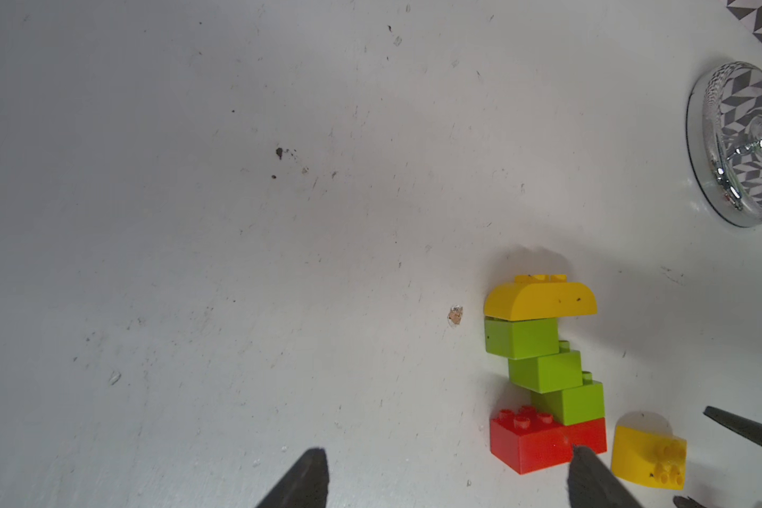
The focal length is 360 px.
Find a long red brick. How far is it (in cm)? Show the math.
Location: (545, 442)
Edge pixels: (490, 446), (605, 426)
Apparent span = √((605 − 490)² + (446 − 426)²) = 117 px
Actual span ≈ 7.1 cm
Depth = focal length × actual span ÷ apparent span = 360 × 7.1 ÷ 117 = 21.8 cm
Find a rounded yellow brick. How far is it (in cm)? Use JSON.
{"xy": [540, 301], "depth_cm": 21.3}
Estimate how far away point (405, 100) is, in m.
0.230
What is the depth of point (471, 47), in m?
0.255
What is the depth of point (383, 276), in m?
0.211
